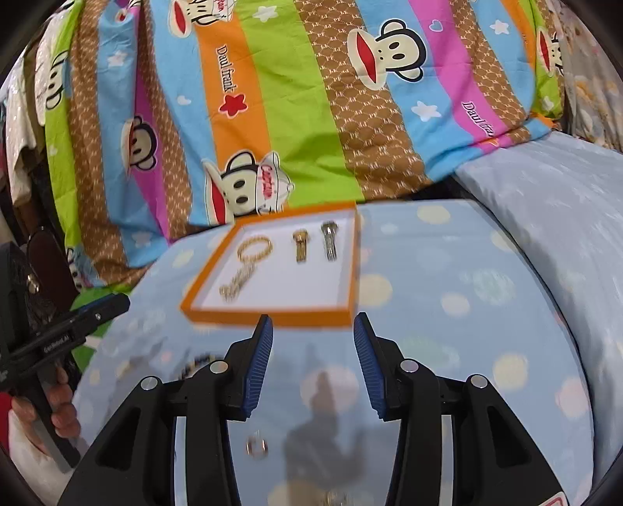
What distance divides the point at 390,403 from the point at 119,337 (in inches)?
17.16

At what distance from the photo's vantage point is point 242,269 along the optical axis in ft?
1.127

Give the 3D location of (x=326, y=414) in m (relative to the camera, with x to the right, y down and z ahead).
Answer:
(0.011, 0.121, 0.164)

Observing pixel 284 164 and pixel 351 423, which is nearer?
pixel 351 423

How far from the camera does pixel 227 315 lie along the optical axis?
0.247 meters

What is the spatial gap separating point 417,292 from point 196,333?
0.264 metres

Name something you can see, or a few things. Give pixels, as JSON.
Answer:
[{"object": "small ring", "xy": [256, 447]}]

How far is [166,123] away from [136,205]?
0.816 ft

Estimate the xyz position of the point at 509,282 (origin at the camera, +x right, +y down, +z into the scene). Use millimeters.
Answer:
(213, 22, 197)

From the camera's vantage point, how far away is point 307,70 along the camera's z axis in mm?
427

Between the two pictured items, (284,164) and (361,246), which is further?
(284,164)

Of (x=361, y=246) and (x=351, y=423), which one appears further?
(x=361, y=246)

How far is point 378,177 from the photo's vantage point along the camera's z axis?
43.6 cm

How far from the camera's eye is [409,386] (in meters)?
0.067

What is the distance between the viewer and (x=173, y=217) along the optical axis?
1.862ft

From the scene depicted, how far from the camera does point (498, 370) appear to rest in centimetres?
14.0

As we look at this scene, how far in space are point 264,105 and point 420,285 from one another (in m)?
0.500

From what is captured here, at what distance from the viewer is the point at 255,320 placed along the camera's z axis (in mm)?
241
